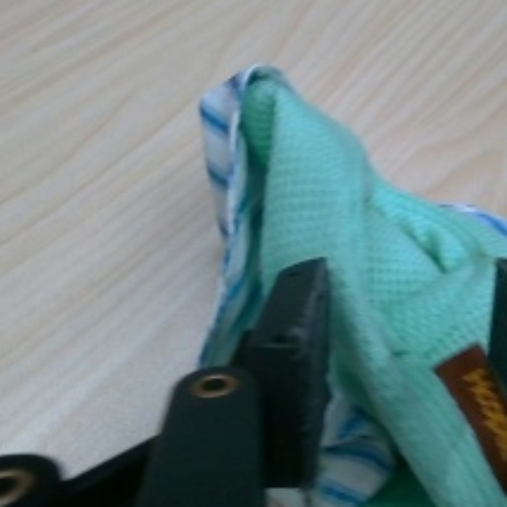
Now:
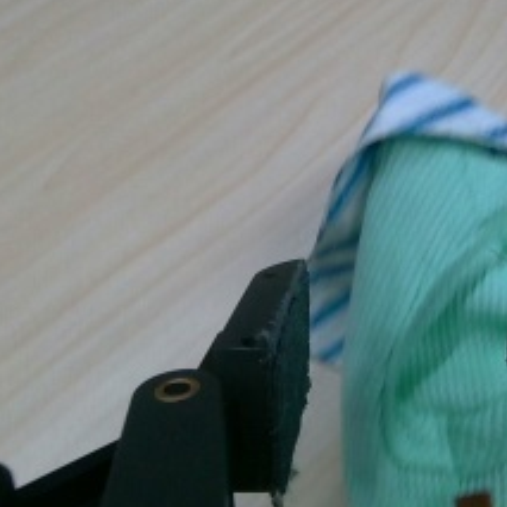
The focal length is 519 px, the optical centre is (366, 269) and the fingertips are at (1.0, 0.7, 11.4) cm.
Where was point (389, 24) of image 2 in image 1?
[209, 27]
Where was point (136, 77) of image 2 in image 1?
out of view
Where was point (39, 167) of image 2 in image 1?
out of view
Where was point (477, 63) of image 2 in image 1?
[298, 65]
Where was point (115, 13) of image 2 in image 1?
out of view
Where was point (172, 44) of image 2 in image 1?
out of view
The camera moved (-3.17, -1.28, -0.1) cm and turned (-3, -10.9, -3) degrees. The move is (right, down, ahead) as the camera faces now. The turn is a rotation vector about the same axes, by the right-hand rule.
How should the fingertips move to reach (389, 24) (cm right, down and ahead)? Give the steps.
Match in image 1: (209, 27)
Lens distortion: small
Without the rotation = (209, 27) rotated by (3, 10.9, 3) degrees = (323, -3)
Disparity in x = 323 - 389 = -66 px
Pixels from centre = 323 - 366 = -43 px
Depth = (focal length × move right - pixels from centre × move ahead) / disparity = (519 × (-3.17) - (-43) × (-0.1)) / (-66) = (-1645.23 - 4.3) / (-66) = -1649.53 / (-66) = 25.0 cm
Right of the camera = (x - centre x) × depth / focal length = (389 - 366) × 25.0 / 519 = 1.1 cm
Down from the camera = (y - centre y) × depth / focal length = (24 - 269) × 25.0 / 519 = -11.8 cm
Offset = (right, down, depth) - fingertips = (1.1, -11.8, 25.0) - (1.0, 0.7, 11.4) = (0.1, -12.5, 13.6) cm
Would closing now pinch that exact spot? no
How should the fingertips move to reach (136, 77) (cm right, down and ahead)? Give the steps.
Match in image 1: out of view, so can't triangulate
Depth ≈ 23.2 cm
Right of the camera ≈ -10.4 cm
Down from the camera ≈ -8.7 cm
Offset = (right, down, depth) - fingertips = (-10.4, -8.7, 23.2) - (1.0, 0.7, 11.4) = (-11.4, -9.4, 11.8) cm
Would closing now pinch that exact spot? no
